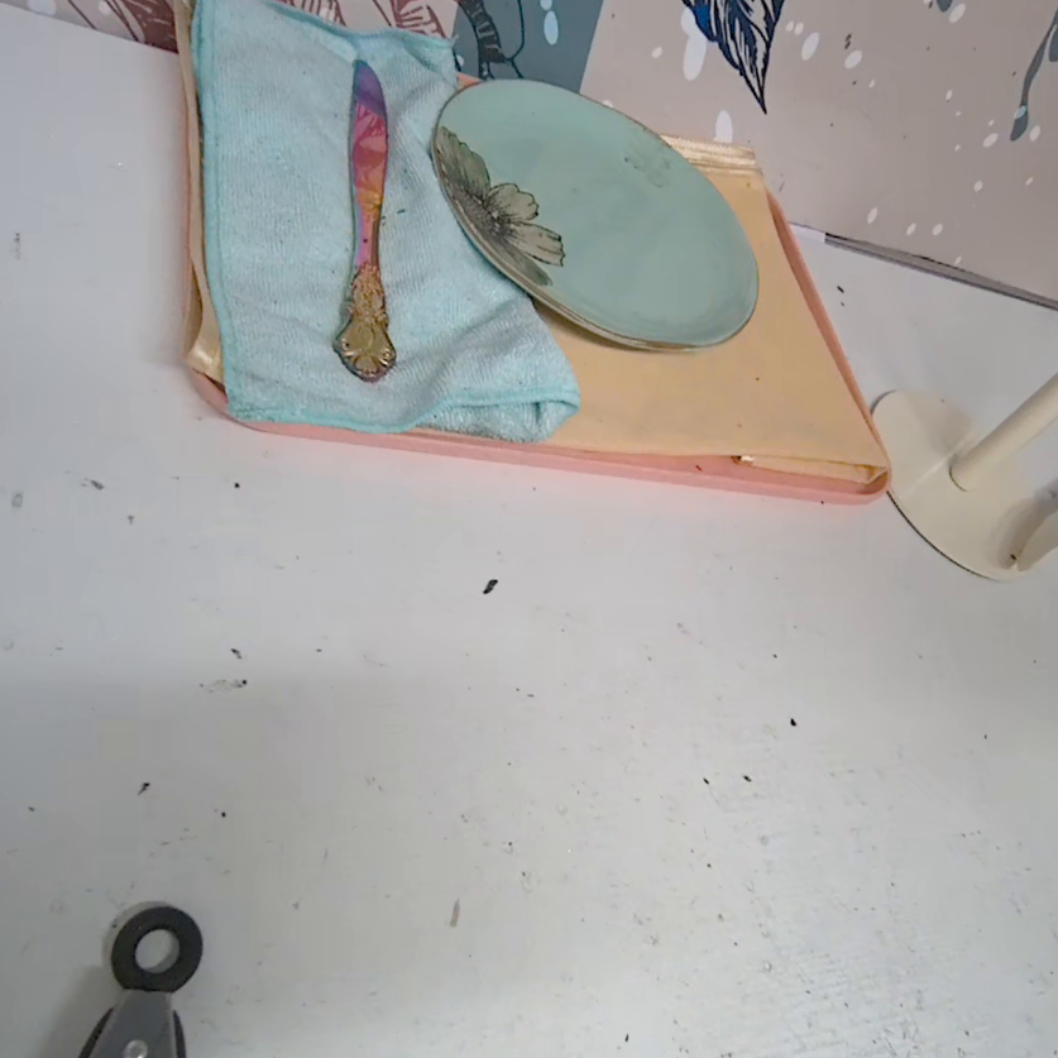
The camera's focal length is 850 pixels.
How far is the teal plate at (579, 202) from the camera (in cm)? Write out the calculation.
Actual size ≈ 19.8 cm
Edges: (450, 100), (738, 330)
Size in the image = √((738 − 450)² + (330 − 100)²) = 369 px
Distance from the camera = focal length × actual size / size in the image = 850 × 19.8 / 369 = 45.6 cm
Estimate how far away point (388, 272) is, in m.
0.40
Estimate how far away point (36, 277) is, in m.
0.34
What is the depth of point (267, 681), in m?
0.30
